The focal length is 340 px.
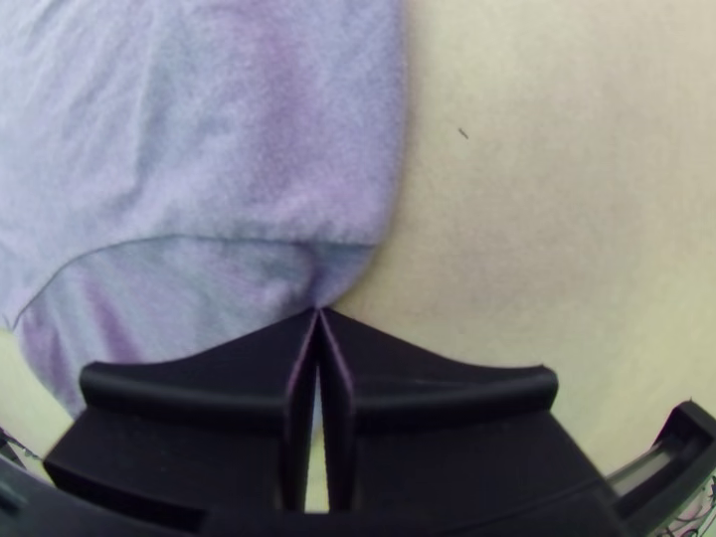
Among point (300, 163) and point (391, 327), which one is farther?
point (391, 327)

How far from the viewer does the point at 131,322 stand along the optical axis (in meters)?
0.125

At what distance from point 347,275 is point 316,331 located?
2.3cm

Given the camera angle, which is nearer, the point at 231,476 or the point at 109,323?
the point at 231,476

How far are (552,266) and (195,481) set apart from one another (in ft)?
0.383

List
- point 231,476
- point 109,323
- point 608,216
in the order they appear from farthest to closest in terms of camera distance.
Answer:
point 109,323
point 608,216
point 231,476

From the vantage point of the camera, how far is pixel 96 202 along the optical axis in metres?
0.108

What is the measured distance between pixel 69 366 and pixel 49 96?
0.494ft

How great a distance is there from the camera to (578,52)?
3.15 inches

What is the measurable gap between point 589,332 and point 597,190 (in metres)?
0.056

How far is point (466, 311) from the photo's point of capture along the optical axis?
113 mm

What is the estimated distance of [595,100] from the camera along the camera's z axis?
0.085 meters

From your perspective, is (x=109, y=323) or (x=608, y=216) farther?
(x=109, y=323)

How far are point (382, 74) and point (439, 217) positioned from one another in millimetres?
46

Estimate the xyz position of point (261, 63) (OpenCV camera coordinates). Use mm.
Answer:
(-27, -59, 83)

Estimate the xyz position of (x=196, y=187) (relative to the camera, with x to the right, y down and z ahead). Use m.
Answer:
(-0.050, -0.024, 0.095)

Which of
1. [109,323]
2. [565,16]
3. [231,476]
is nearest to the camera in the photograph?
[231,476]

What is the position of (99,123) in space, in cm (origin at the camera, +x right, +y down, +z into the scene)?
(-10.1, -5.5, 9.8)

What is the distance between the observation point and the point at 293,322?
0.088 metres

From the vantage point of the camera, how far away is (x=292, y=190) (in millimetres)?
95

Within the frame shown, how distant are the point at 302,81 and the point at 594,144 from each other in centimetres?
9.9

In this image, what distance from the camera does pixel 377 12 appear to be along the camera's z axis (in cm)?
8.0

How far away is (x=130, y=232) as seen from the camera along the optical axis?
0.347 ft
